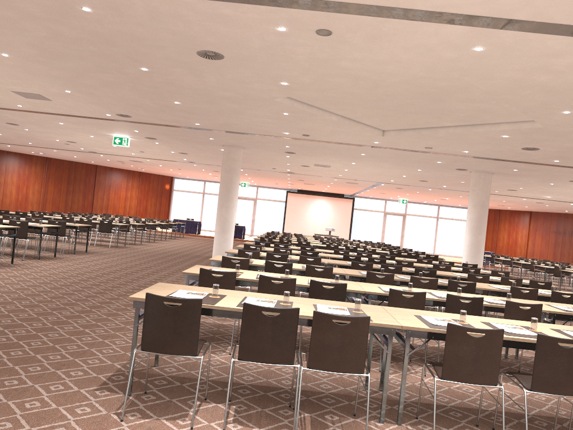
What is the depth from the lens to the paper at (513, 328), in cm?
445.7
